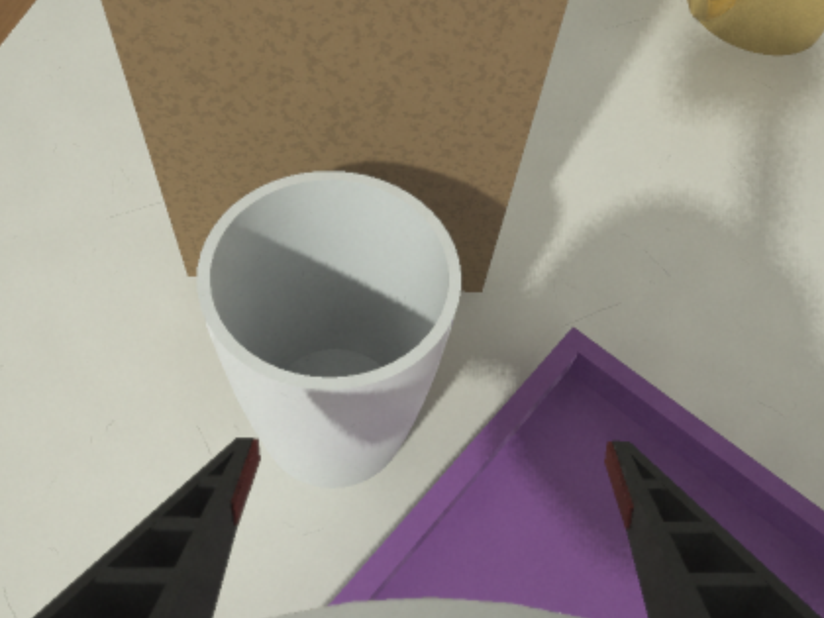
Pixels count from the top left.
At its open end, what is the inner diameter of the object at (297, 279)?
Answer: 59 millimetres
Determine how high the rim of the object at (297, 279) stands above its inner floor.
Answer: 85 millimetres
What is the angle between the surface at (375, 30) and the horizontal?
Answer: 90°
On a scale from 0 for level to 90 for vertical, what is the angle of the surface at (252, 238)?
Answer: 88°
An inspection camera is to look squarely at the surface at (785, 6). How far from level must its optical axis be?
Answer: 3°
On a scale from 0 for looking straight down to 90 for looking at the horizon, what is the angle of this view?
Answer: 31°
